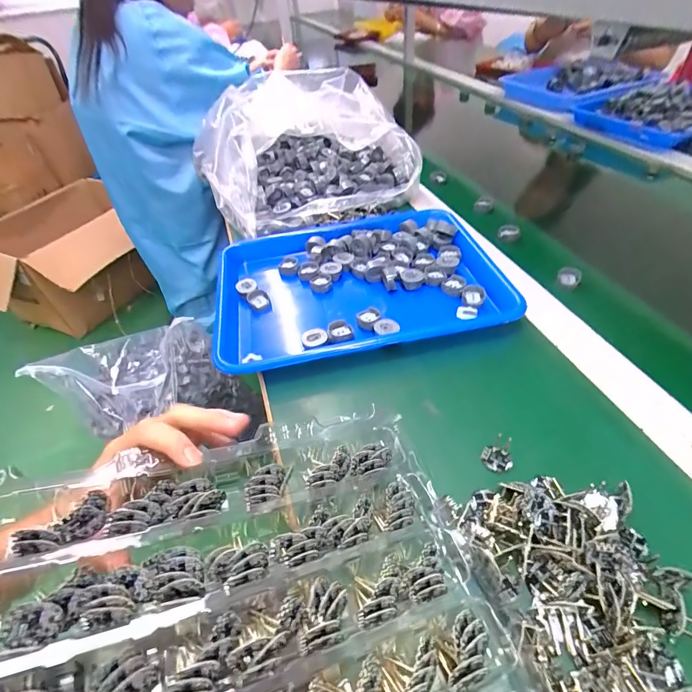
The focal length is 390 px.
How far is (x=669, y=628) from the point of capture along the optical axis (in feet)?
0.729

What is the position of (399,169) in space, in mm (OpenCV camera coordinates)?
(87, -288, 629)

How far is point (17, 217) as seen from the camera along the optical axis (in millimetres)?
1536

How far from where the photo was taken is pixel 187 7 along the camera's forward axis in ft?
3.002

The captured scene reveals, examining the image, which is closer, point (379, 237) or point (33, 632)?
point (33, 632)

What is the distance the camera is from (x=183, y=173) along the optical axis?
914 mm

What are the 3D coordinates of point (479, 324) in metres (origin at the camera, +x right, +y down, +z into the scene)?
(0.142, -0.023, 0.411)

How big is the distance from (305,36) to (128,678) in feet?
8.169

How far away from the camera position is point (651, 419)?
32.7 centimetres

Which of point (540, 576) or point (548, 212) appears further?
point (548, 212)

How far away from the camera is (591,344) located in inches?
15.16

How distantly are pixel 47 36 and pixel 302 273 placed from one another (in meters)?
1.955

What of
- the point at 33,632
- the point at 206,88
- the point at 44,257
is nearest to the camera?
the point at 33,632

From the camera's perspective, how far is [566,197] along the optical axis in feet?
4.426

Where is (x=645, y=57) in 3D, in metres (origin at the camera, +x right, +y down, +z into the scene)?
(0.781, -0.751, 1.003)

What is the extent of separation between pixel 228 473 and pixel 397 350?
8.38 inches

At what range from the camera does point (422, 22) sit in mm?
1522

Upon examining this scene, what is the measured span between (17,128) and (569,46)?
2.205 m

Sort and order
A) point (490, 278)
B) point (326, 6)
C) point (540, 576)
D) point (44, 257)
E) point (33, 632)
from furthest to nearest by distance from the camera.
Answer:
point (326, 6) > point (44, 257) > point (490, 278) > point (540, 576) > point (33, 632)

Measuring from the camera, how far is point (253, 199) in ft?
1.912

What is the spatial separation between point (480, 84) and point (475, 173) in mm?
694

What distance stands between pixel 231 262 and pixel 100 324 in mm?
1414

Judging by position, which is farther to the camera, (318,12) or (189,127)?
(318,12)
